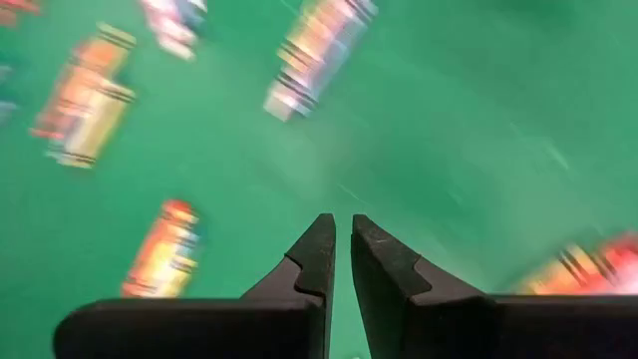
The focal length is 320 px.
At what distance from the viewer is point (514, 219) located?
17.9 cm

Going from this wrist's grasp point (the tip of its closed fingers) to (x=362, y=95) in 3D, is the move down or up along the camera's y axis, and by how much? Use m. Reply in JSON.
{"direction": "up", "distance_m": 0.069}

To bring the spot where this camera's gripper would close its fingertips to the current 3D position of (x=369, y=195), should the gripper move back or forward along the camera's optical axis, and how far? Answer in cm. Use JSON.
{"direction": "forward", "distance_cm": 9.1}

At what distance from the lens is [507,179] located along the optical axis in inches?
7.04

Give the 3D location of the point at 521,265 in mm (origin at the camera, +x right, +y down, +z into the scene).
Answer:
(114, 49, 178)

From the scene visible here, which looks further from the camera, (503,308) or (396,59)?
(396,59)

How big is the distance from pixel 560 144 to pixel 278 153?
162mm

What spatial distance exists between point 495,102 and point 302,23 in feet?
0.41

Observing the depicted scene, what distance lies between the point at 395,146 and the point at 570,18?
0.11 metres

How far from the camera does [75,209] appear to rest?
27.0 centimetres

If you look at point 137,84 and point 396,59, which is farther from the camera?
point 137,84

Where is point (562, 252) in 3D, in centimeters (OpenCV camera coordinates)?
(13.2, 4.1, 17.3)

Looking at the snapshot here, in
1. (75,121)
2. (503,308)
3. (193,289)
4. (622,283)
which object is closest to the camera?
(503,308)

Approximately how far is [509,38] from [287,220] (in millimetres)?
168

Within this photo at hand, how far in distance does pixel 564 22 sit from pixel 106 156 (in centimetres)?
31.9

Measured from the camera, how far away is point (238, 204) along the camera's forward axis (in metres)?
0.23

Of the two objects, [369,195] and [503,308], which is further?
[369,195]

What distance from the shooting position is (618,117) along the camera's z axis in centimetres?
16.4

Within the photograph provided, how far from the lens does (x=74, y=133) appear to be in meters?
0.27

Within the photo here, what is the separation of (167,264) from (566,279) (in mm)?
254

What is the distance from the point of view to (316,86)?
0.21 m

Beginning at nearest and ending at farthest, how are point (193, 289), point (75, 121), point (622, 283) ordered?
point (622, 283), point (193, 289), point (75, 121)

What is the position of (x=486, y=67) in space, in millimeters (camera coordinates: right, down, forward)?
(95, -61, 179)

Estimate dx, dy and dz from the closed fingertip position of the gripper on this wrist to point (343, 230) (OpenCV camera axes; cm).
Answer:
(0.6, 1.6, 9.7)

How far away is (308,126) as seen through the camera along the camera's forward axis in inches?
8.25

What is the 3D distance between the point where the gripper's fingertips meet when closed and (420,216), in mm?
98

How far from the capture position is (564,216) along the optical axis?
6.76 inches
